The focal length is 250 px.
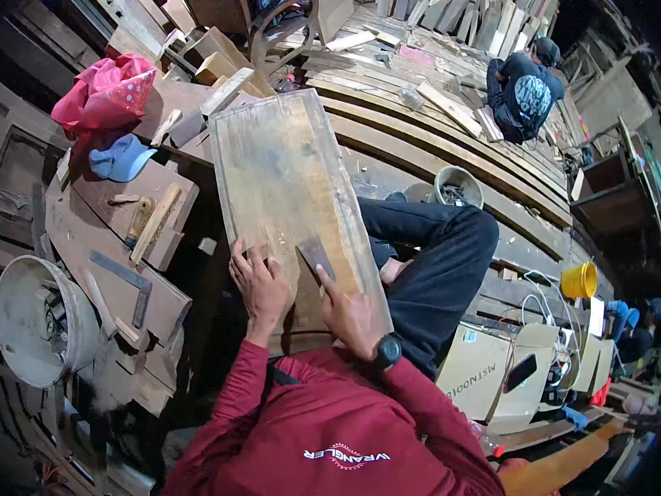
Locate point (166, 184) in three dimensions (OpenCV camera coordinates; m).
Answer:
(-0.389, -0.150, 0.497)

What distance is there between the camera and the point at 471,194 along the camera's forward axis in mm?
1216

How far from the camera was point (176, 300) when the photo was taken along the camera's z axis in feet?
1.470

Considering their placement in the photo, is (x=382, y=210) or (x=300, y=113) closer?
(x=300, y=113)

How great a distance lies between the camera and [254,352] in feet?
1.365

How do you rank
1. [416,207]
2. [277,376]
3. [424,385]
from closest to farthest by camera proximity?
[424,385] < [277,376] < [416,207]

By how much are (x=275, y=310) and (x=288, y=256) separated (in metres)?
0.110

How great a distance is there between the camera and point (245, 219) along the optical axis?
1.607 feet

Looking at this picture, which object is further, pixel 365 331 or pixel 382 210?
pixel 382 210

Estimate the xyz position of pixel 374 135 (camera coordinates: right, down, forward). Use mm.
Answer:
(265, -654, 1368)

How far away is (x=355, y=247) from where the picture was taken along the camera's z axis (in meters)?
0.509

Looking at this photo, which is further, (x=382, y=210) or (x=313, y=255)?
(x=382, y=210)

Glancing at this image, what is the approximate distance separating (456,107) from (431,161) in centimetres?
47.9

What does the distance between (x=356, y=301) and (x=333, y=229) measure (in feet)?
0.524

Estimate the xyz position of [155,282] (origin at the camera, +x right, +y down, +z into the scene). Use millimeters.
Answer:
(-378, 78, 452)

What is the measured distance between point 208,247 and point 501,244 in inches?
64.75

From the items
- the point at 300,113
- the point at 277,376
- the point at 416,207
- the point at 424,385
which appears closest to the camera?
the point at 424,385

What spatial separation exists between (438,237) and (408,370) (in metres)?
0.330

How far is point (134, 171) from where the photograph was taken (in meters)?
0.492

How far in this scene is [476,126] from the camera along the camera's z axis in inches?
53.10

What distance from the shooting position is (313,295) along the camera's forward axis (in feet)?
1.599

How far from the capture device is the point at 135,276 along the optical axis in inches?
17.56

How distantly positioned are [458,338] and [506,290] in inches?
17.50
